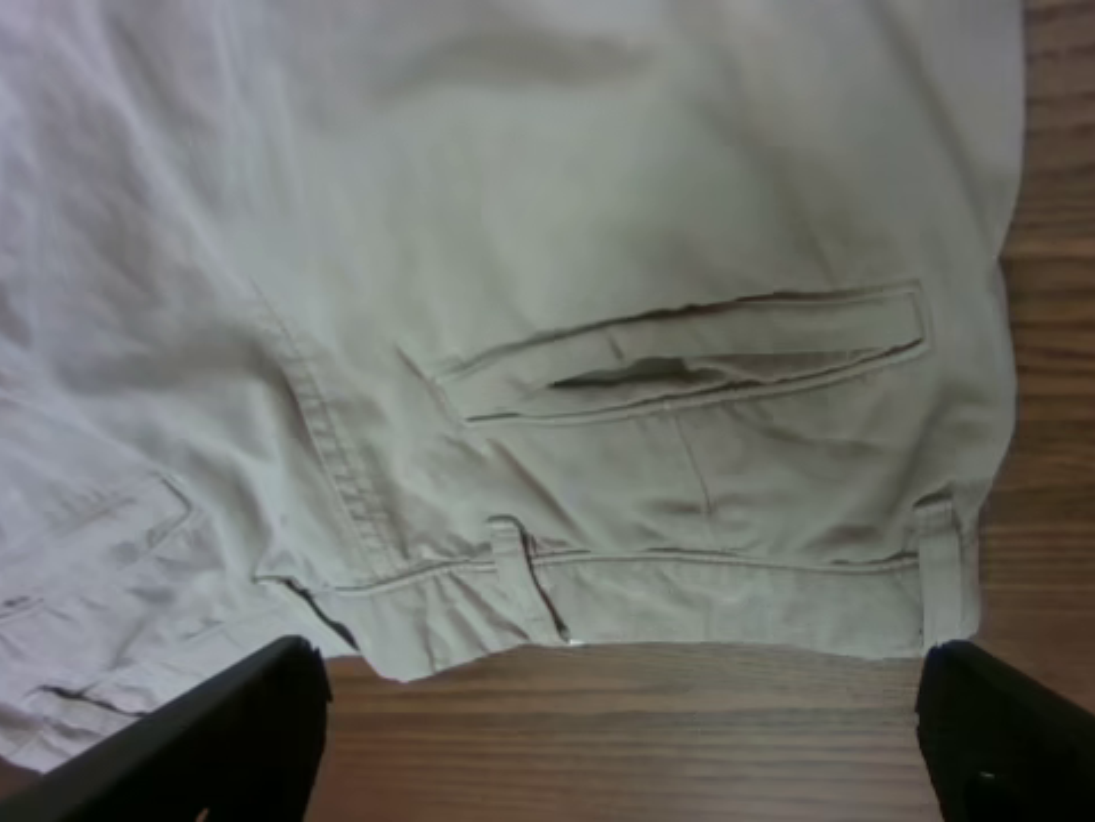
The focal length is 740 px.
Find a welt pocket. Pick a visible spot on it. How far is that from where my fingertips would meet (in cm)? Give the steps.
Where the fingertips would meet: pixel (618, 680), depth ≈ 9.5 cm
Welt pocket: pixel (776, 343), depth ≈ 21.9 cm
Ahead = object depth − fingertip depth = 21.9 − 9.5 = 12.4 cm
Right of the fingertips ≈ 4.6 cm
Down from the fingertips ≈ -5.4 cm
Distance = √(ahead² + right² + down²) = √(12.4² + 4.6² + (-5.4)²) = 14.3 cm
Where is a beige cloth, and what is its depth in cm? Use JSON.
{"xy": [452, 316], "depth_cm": 24.1}
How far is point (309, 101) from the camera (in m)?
0.22
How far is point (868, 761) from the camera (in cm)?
27.3
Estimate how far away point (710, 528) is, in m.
0.25
